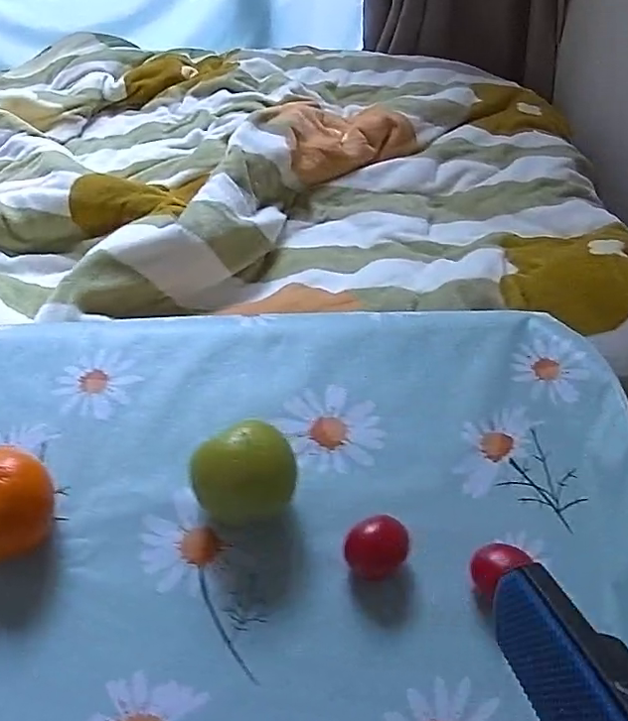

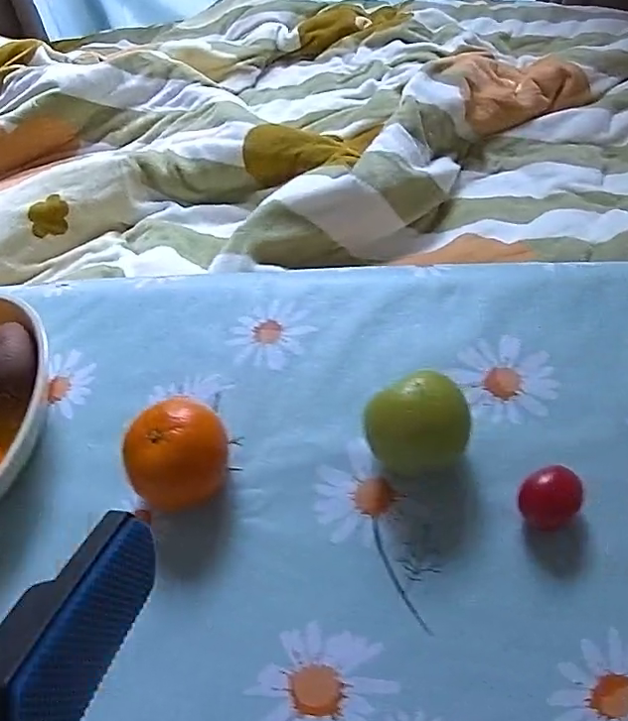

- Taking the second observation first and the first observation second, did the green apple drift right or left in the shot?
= left
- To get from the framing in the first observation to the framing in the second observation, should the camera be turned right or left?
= left
